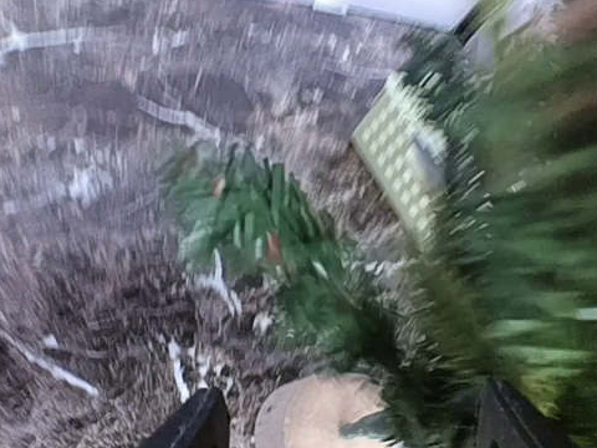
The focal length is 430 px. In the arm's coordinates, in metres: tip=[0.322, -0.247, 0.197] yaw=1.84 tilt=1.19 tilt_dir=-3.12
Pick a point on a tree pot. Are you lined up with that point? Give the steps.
Tree pot: pixel (300, 444)
Going straight down, the gripper lands at: (191, 443)
Offset right in the picture: about 0.050 m
Offset up in the picture: about 0.004 m
Picture right, in the arm's axes = (cos(yaw), sin(yaw)) = (cos(1.84), sin(1.84)) = (-0.266, 0.964)
Picture up, in the arm's axes = (-sin(yaw), cos(yaw)) = (-0.964, -0.266)
Move = offset right * picture right + offset up * picture up = 0.050 * (-0.266, 0.964) + 0.004 * (-0.964, -0.266) = (-0.017, 0.047) m
Target = tip + move = (0.322, -0.247) + (-0.017, 0.047) = (0.305, -0.200) m
Length of the move = sqrt((-0.017)^2 + 0.047^2) = 0.050 m
Lined up (within 0.02 m)? 0.050 >= 0.02, so no
